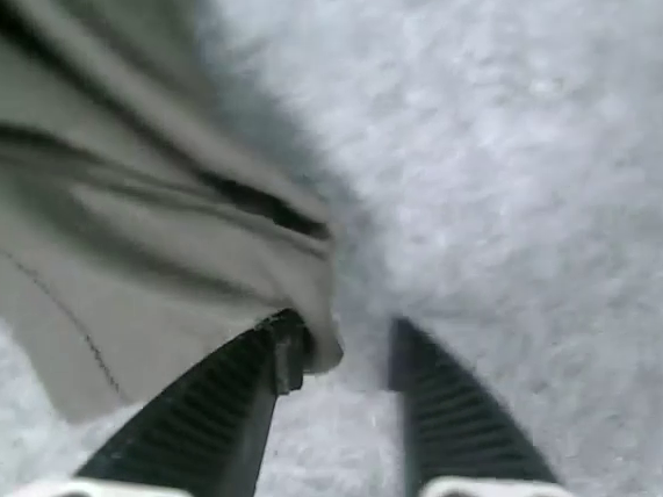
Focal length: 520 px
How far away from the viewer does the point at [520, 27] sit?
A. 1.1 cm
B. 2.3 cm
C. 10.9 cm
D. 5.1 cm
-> C
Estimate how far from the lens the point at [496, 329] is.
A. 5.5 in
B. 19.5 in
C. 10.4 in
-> A
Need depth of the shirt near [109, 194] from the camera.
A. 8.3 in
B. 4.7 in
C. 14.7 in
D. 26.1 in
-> B
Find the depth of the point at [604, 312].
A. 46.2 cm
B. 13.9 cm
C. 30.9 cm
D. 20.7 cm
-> B
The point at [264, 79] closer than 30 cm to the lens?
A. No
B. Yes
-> B
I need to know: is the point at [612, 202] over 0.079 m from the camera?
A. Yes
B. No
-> A
